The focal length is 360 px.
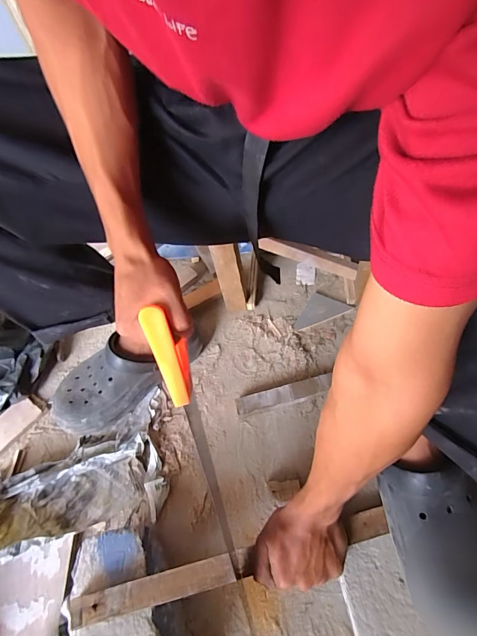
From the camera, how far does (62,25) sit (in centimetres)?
33.8

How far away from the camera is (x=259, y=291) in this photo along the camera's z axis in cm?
74.7

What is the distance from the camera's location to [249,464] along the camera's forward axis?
1.840ft

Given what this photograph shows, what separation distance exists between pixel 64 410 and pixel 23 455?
131mm

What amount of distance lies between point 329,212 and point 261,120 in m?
0.10

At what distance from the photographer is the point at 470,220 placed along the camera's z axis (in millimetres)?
150

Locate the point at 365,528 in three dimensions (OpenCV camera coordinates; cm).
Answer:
(15.7, 26.0, 41.4)

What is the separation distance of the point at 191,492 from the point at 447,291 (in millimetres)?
505

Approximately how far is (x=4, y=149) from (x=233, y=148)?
9.30 inches

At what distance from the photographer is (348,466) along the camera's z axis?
29.0 cm

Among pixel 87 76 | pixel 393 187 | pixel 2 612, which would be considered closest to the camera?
pixel 393 187

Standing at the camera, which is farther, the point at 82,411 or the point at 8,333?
the point at 8,333

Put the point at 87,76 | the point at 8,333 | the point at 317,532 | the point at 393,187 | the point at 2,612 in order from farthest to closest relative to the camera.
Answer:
the point at 8,333 → the point at 2,612 → the point at 317,532 → the point at 87,76 → the point at 393,187

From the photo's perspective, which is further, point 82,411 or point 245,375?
point 245,375

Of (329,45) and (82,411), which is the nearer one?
(329,45)

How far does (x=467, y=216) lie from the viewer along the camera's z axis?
0.15m

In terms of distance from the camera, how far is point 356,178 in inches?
11.64

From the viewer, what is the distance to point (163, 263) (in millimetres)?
362

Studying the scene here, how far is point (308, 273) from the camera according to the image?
75.2 centimetres

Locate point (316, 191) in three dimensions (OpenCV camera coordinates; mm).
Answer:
(75, -116, 339)

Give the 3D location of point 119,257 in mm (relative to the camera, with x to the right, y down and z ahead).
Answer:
(-114, -57, 372)

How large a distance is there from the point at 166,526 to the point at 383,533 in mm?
310

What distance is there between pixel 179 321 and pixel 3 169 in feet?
0.81
